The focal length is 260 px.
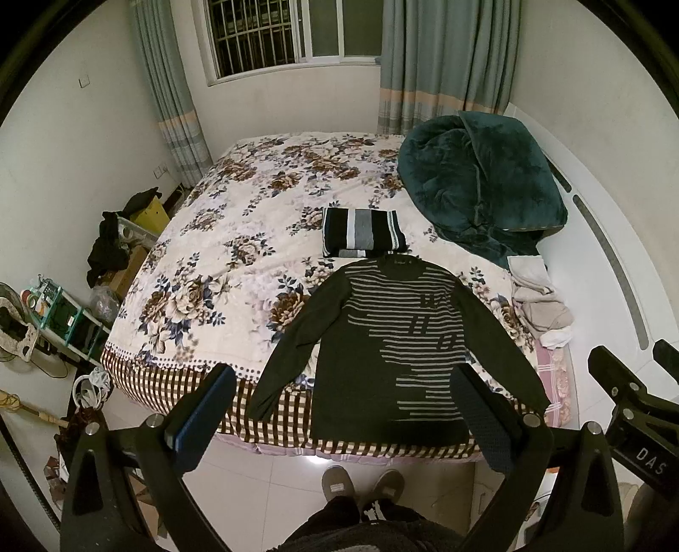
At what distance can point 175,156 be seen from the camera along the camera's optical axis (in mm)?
1722

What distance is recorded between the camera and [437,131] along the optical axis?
3.171 ft

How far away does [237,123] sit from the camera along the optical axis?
164.2 cm

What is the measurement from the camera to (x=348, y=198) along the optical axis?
1.079 meters

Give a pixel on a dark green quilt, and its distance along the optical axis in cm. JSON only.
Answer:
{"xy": [479, 187], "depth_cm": 89.1}

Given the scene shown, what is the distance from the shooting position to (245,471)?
0.878 m

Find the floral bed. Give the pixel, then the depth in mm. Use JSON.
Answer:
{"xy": [238, 271], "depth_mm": 877}

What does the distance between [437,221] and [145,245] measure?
6.036 feet

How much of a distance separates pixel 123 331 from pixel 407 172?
135.9 cm

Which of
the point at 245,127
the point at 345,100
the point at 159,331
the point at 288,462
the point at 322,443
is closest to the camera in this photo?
the point at 322,443

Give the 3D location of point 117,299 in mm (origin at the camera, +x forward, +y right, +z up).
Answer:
(1177, -1402, -63)

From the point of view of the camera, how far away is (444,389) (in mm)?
634

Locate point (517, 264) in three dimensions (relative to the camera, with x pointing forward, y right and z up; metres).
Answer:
(0.841, 0.694, 0.097)

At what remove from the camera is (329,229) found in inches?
35.99

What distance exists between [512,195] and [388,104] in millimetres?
1050

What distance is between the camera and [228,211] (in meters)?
1.082

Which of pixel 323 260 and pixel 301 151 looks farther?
pixel 301 151

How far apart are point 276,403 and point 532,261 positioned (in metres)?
1.065

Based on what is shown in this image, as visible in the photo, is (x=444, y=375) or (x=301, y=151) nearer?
(x=444, y=375)

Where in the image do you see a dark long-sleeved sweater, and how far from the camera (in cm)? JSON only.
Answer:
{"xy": [382, 339], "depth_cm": 73.1}
